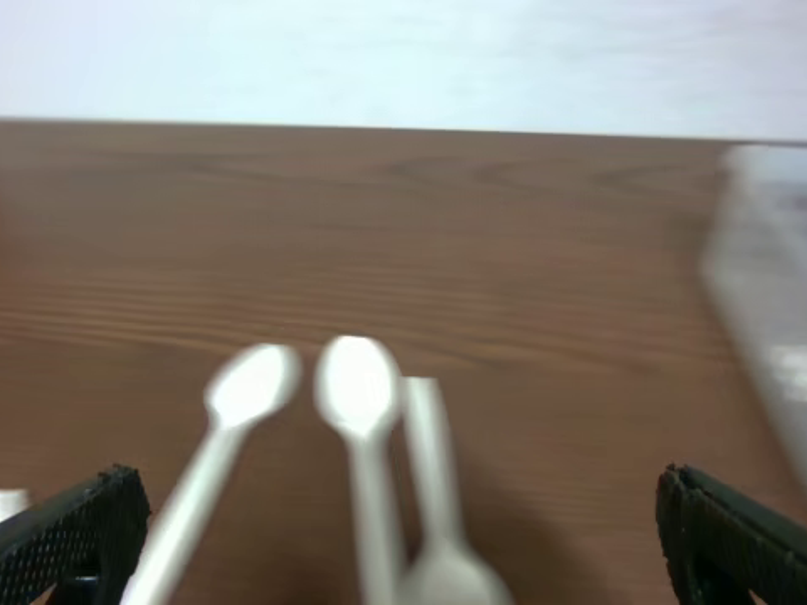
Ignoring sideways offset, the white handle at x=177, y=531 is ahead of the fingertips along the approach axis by 10.4cm.
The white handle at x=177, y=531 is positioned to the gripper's left.
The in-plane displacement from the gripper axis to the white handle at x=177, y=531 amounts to 9.8cm left and 12.9cm down.
